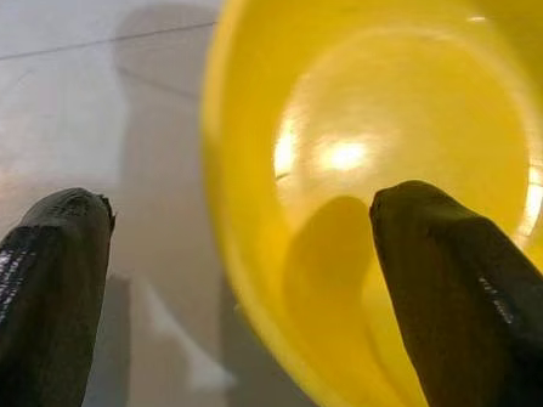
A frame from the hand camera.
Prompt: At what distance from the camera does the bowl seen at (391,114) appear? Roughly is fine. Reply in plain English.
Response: Seen from the camera, the bowl seen at (391,114) lies at a depth of 13 cm.

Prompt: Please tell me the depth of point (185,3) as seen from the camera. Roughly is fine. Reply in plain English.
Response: Point (185,3) has a depth from the camera of 17 cm.

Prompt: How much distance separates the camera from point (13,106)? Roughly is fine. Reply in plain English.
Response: From where the picture was taken, point (13,106) is about 13 cm away.

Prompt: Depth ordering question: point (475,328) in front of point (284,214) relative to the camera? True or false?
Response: true

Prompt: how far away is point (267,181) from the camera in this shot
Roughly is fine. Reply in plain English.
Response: The z-distance from the camera to point (267,181) is 11 cm.

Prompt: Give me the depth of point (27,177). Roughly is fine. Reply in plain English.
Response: The z-distance from the camera to point (27,177) is 12 cm.

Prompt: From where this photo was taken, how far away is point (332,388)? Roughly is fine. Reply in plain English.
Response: Point (332,388) lies at roughly 8 cm from the camera.

